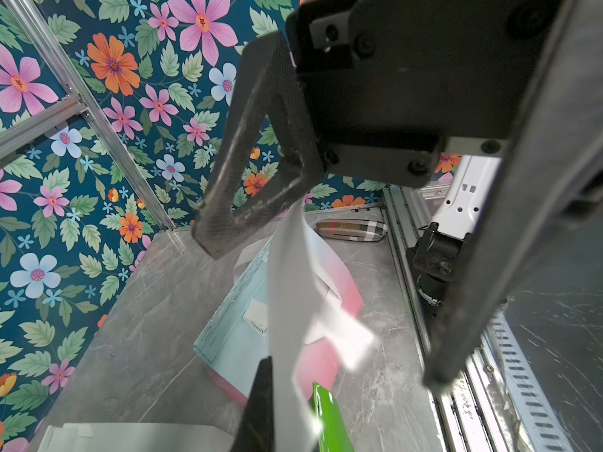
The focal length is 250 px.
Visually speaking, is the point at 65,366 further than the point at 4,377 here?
Yes

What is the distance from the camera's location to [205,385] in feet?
1.500

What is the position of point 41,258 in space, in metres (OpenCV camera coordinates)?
(-0.565, 0.065, 0.496)

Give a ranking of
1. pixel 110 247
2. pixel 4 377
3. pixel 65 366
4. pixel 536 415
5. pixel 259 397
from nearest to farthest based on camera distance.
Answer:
pixel 259 397 → pixel 536 415 → pixel 4 377 → pixel 65 366 → pixel 110 247

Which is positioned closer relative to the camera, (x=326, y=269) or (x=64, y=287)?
(x=326, y=269)

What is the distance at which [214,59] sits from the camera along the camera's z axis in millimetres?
558

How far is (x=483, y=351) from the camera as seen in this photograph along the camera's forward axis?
43.9cm

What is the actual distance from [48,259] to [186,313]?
32.2 cm

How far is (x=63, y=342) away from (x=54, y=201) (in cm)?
30.6

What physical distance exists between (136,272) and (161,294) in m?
0.148

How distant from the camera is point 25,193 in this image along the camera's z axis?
477 mm

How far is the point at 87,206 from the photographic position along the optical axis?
0.606 m

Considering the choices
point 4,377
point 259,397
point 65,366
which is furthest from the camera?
point 65,366

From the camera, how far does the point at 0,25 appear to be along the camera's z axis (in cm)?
46.2

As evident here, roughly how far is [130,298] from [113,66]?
21.59 inches

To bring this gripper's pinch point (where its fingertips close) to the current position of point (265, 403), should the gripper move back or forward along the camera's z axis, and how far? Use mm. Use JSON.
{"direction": "back", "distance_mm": 24}

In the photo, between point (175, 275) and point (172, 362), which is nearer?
point (172, 362)

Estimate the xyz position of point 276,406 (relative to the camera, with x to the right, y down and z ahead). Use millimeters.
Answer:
(-7, 47, 70)

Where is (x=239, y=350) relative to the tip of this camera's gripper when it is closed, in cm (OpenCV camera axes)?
(-6.4, 8.6, 19.7)

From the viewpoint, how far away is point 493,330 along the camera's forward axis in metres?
0.457

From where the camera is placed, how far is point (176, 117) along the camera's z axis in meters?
0.642

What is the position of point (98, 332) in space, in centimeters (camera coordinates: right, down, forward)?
(-50.8, 24.8, 58.3)

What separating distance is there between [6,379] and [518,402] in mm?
865

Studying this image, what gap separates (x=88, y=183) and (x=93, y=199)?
4.2 cm

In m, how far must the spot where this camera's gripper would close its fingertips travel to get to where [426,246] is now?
0.393

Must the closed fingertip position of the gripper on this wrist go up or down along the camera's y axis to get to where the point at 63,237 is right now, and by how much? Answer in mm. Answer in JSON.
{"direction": "up", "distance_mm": 26}

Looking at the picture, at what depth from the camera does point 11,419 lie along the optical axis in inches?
16.68
